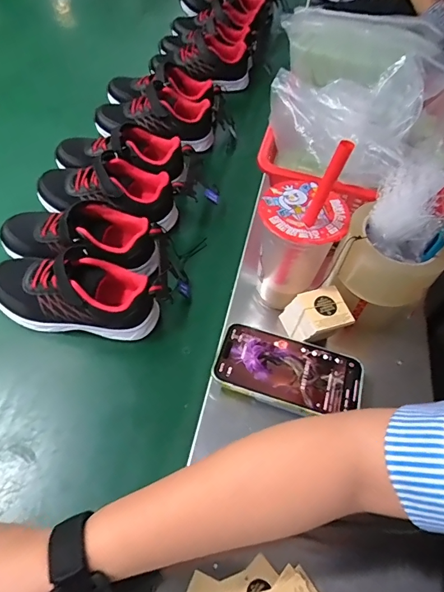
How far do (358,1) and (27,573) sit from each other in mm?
973

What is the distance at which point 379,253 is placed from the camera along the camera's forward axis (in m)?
0.409

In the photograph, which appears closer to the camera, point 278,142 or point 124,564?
point 124,564

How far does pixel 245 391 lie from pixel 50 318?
9.09 inches

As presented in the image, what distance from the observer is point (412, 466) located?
0.234 meters

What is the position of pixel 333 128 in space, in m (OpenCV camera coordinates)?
(0.125, -0.188, 0.456)

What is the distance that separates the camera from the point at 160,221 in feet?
1.822

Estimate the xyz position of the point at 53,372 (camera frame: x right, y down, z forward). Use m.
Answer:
(-0.186, 0.084, 0.449)

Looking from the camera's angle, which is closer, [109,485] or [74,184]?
[109,485]

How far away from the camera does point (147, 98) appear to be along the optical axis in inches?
25.15

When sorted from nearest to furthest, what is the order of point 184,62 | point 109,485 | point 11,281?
point 109,485 < point 11,281 < point 184,62

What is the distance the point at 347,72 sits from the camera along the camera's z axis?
0.576 metres

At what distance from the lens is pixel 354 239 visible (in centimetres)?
41.7

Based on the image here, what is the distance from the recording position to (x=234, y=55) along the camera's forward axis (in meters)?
0.754

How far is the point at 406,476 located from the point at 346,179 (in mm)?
350

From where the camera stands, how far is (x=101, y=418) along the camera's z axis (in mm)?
430

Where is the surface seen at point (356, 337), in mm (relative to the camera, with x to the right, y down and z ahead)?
(156, 48, 471)

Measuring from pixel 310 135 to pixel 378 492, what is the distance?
36.8 cm

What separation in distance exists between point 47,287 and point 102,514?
258 mm

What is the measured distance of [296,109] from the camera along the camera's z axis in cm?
45.9

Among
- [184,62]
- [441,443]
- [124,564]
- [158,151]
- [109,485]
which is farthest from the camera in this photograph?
[184,62]

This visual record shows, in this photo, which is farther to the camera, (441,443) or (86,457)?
(86,457)
